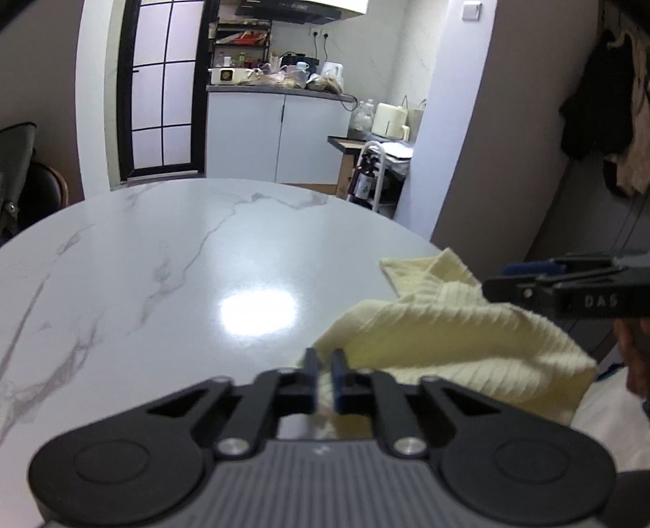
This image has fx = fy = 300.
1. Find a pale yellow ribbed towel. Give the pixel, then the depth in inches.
(x=454, y=329), 6.5 inches
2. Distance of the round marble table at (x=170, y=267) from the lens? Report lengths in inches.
The camera is 8.7 inches from the round marble table at (x=170, y=267).
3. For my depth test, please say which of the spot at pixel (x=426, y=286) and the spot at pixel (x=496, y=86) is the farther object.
The spot at pixel (x=496, y=86), I'd say.
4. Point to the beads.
I can't see the beads here.
